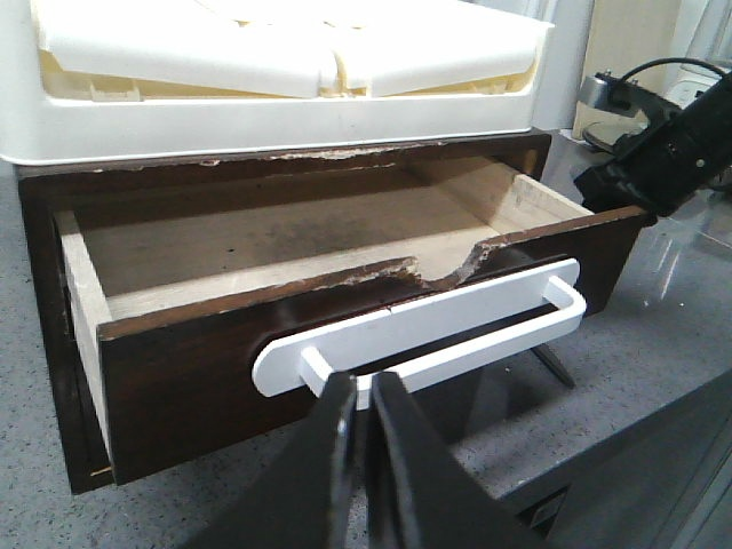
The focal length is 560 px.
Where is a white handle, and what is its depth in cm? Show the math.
Pixel: (293, 360)
Opposite edges: (410, 302), (433, 383)
Span in the image = sqrt((433 - 410)**2 + (383 - 302)**2) = 84 px
Physical span ~ 3.8 cm
Distance = focal length * physical span / span in the image = 560 * 3.8 / 84 = 25.3 cm
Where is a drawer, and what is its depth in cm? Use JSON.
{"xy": [199, 265], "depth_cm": 34.9}
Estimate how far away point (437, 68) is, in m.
0.349
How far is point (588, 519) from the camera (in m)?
0.543
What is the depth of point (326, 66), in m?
0.312
